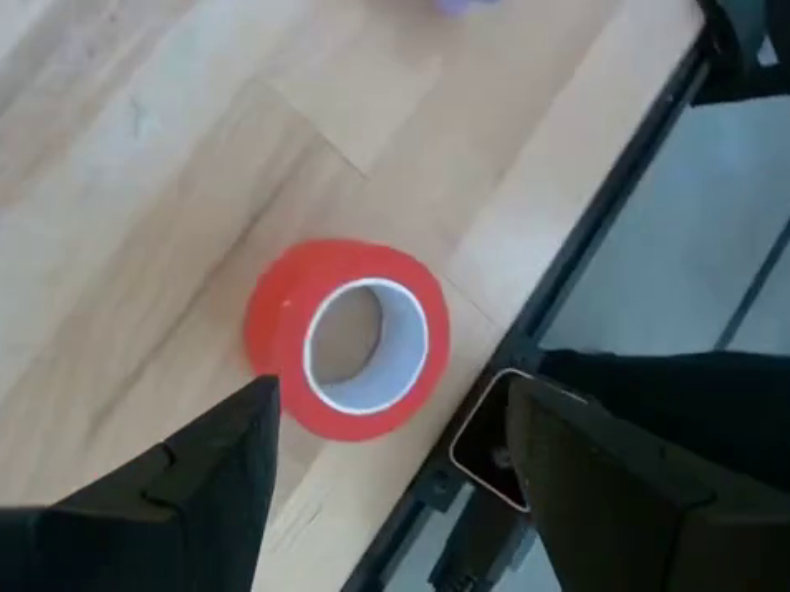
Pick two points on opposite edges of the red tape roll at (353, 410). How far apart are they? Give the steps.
Physical size ~ 6.3 cm
Opposite edges: (276, 260), (421, 405)
Size in the image = sqrt((421 - 276)**2 + (405 - 260)**2) = 205 px
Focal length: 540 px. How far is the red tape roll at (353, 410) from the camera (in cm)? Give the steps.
Distance from the camera = focal length * physical size / size in the image = 540 * 6.3 / 205 = 16.6 cm
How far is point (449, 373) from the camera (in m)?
0.201
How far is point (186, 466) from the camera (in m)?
0.068
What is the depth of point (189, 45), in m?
0.141
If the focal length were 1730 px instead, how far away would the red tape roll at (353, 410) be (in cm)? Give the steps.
Distance from the camera = focal length * physical size / size in the image = 1730 * 6.3 / 205 = 53.2 cm
